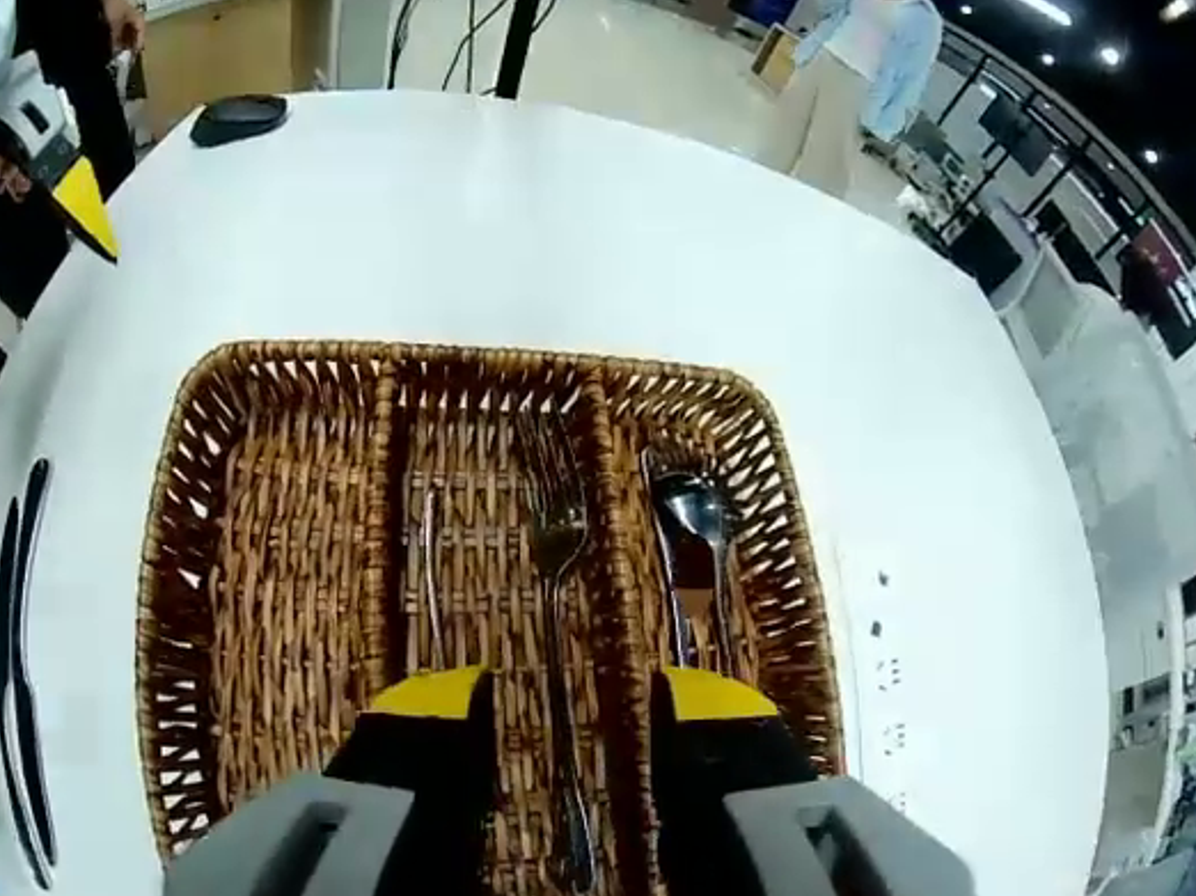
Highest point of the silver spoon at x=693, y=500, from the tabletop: 2.1 centimetres.
